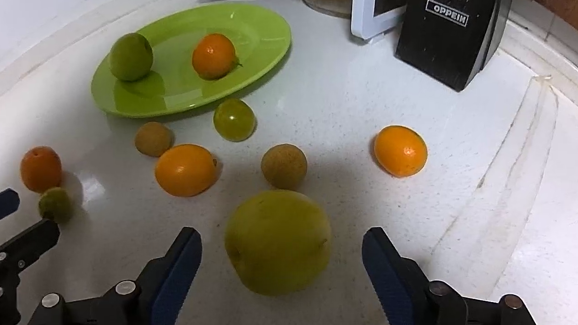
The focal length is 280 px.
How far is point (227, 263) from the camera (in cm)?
14.8
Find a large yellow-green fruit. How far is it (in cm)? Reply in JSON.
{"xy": [277, 241], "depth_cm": 11.2}
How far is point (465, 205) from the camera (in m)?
0.158
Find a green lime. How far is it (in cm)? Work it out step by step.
Location: (234, 119)
Edge pixels: (218, 105), (249, 136)
Apparent size = sqrt((249 - 218)^2 + (136 - 105)^2) = 44 px
True size: about 3.1 cm
Depth = focal length * true size / apparent size = 280 * 3.1 / 44 = 19.7 cm
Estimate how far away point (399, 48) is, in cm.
25.7
